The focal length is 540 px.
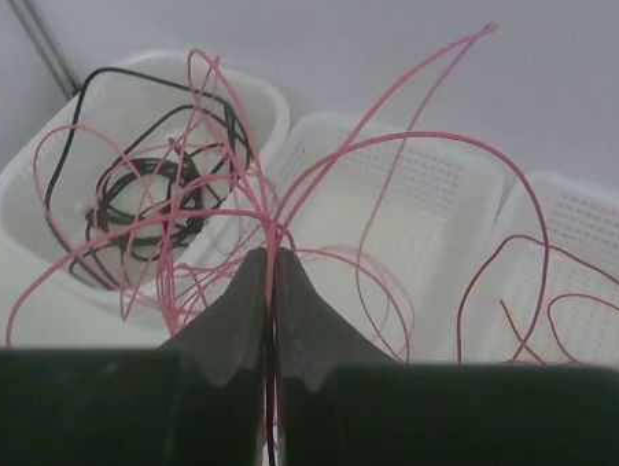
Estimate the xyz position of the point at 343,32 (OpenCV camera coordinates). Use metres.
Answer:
(0.038, -0.224, 0.589)

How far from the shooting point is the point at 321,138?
2.341 ft

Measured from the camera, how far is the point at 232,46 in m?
0.682

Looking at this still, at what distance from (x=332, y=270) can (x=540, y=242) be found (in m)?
0.257

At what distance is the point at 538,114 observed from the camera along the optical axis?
0.573 metres

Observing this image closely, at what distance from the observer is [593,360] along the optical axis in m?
0.620

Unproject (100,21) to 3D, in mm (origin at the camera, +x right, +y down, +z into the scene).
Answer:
(-309, -313, 756)

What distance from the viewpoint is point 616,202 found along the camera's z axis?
61.3 centimetres

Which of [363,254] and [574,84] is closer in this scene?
[574,84]

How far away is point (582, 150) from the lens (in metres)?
0.588

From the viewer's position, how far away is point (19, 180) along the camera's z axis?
2.085 feet

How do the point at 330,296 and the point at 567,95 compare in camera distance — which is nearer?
the point at 567,95

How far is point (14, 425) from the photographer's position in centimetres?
3.1

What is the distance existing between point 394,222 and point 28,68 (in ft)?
2.122

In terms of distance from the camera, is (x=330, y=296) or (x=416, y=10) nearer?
(x=416, y=10)

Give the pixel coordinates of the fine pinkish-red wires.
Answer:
(382, 161)

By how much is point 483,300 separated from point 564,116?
22.1cm

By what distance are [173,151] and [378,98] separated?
329 millimetres
